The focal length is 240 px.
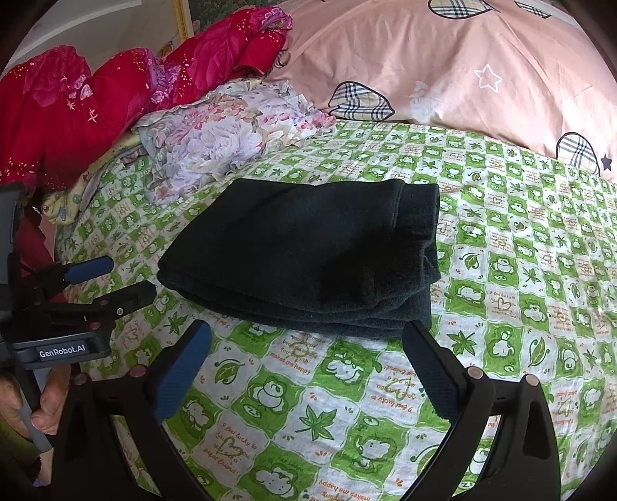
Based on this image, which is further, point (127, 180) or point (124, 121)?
point (127, 180)

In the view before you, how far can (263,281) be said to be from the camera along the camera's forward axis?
0.160 metres

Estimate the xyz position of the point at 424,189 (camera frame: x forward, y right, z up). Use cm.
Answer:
(15.3, 8.6, 4.7)

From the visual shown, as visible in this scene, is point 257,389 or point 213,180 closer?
point 257,389

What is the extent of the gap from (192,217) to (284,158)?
0.195 m

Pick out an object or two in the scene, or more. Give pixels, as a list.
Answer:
- sheet (521, 270)

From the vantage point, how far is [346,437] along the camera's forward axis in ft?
0.353

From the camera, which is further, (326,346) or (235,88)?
(235,88)

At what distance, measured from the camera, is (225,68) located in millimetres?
419

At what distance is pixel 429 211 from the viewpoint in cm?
14.1

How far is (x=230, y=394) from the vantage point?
0.446 feet

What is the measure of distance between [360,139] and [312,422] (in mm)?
441

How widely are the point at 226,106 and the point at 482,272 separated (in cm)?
52.9

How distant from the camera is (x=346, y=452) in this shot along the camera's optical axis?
0.100 m

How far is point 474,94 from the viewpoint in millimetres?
269

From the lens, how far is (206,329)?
0.097m

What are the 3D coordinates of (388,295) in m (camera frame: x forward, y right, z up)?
(0.123, 0.045, -0.022)

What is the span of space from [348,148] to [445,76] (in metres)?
0.245
